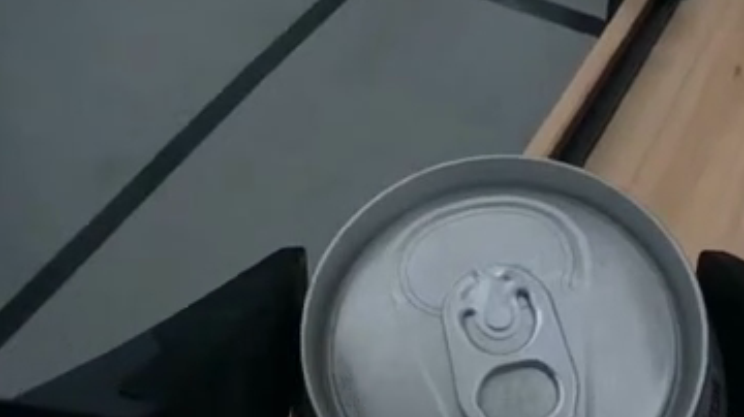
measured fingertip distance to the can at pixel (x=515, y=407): 2.6 centimeters
